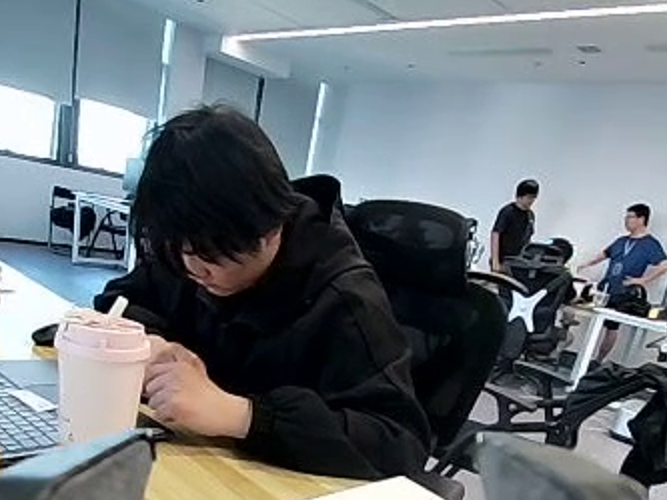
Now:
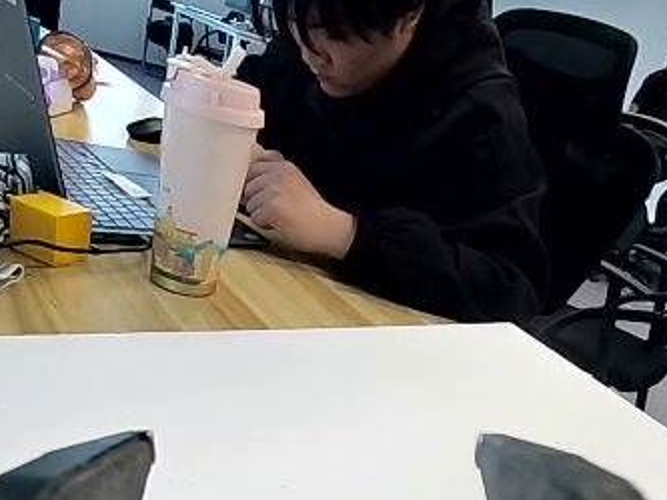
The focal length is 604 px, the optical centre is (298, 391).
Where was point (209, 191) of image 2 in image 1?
[107, 414]
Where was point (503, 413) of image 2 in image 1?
out of view
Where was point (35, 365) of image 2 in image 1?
out of view
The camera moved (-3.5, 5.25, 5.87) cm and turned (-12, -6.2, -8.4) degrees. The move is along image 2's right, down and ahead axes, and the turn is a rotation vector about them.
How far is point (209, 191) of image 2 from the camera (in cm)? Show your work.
Match in image 1: (107, 414)
Lens distortion: small
Without the rotation = (107, 414) rotated by (12, 6.2, 8.4) degrees = (182, 265)
Parallax in y = 265 - 191 = 74 px
Pixels from centre = 265 - 391 = -126 px
Depth = (focal length * move down - pixels from centre * move ahead) / parallax = (604 * 5.25 - (-126) * 5.87) / 74 = (3171 - (-739.62)) / 74 = 3910.62 / 74 = 52.8 cm
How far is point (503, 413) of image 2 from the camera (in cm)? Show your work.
Match in image 1: out of view, so can't triangulate
Estimated depth ~ 51.9 cm
